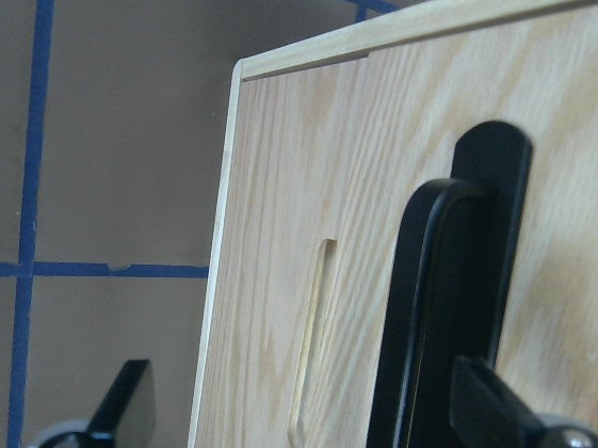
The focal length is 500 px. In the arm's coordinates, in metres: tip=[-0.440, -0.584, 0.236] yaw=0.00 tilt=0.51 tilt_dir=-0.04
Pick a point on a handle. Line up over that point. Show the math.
Handle: pixel (417, 351)
Where the gripper would land: (131, 245)
Gap right in the image ≈ 0.029 m
Gap up in the image ≈ 0.008 m, after correcting for the viewing angle (in raw pixels, the point is below the landing spot)
Image right, in the arm's axes = (cos(yaw), sin(yaw)) = (cos(0.00), sin(0.00)) = (1.000, 0.000)
Image up, in the arm's axes = (-sin(yaw), cos(yaw)) = (0.000, 1.000)
Move = gap right × image right + gap up × image up = 0.029 × (1.000, 0.000) + 0.008 × (0.000, 1.000) = (0.029, 0.008) m
New position = tip + move = (-0.440, -0.584) + (0.029, 0.008) = (-0.411, -0.576) m
Distance to move = √(0.029² + 0.008²) = 0.030 m
Lined up before the move (within 0.02 m)? 0.030 ≥ 0.02, so no
